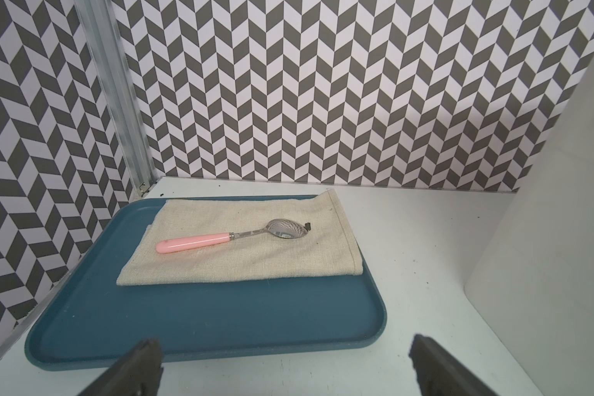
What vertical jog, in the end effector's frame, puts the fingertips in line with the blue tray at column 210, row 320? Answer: Down 122 mm
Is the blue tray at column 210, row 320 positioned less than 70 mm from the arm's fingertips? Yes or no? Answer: No
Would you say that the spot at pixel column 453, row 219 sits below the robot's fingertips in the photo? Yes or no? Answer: No
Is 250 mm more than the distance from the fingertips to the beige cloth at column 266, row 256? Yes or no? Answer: Yes
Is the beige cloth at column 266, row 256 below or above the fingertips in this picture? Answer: Above
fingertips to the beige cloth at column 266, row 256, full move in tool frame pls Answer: Left 7 mm, down 104 mm, forward 171 mm
